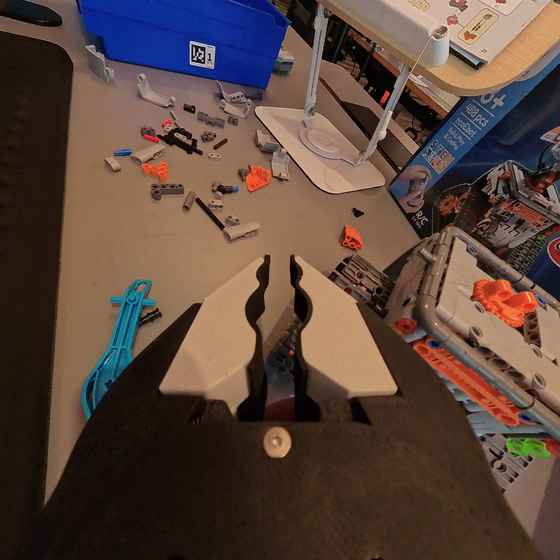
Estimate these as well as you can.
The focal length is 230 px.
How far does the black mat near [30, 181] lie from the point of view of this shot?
Around 0.184m.
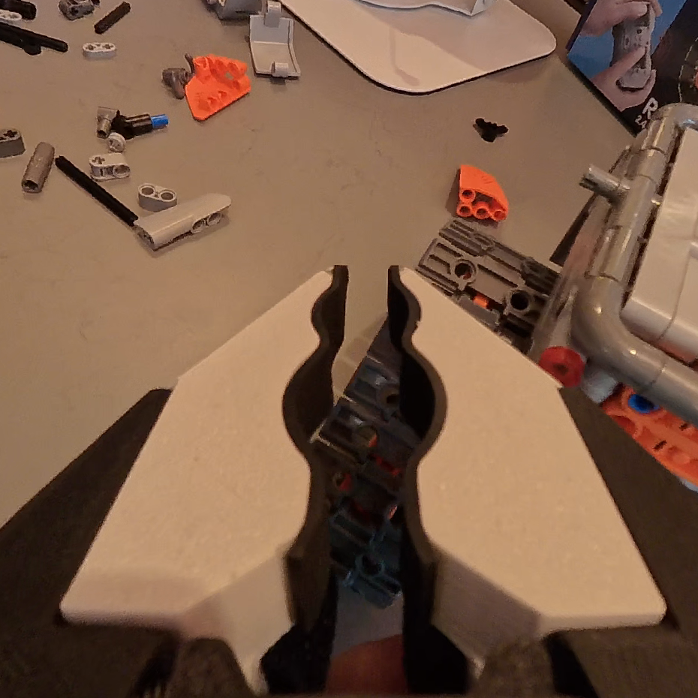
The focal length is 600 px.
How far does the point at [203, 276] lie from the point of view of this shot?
Around 0.236m.
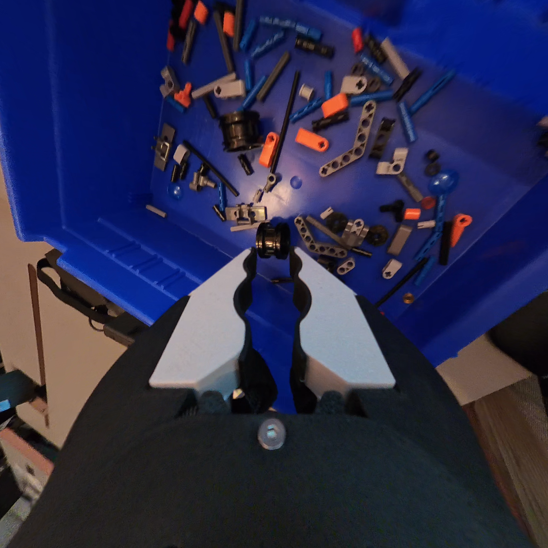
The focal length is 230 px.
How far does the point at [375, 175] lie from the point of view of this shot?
Around 0.161m.
